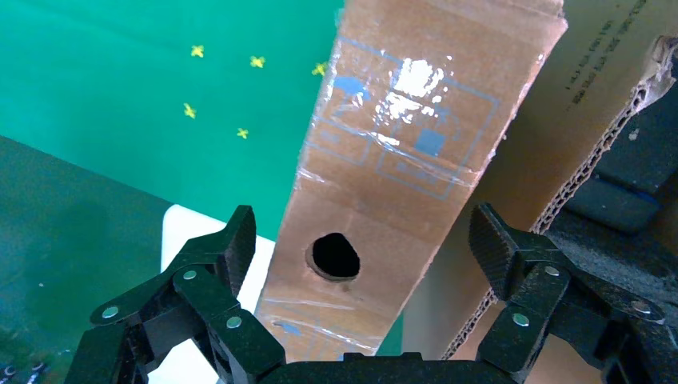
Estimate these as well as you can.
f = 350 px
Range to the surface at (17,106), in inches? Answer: 17.3 in
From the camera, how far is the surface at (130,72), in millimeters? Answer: 390 mm
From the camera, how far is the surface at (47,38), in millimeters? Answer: 388 mm
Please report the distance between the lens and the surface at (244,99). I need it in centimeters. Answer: 38.1 cm
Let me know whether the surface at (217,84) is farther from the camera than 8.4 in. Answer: Yes
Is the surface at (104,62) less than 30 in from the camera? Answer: Yes
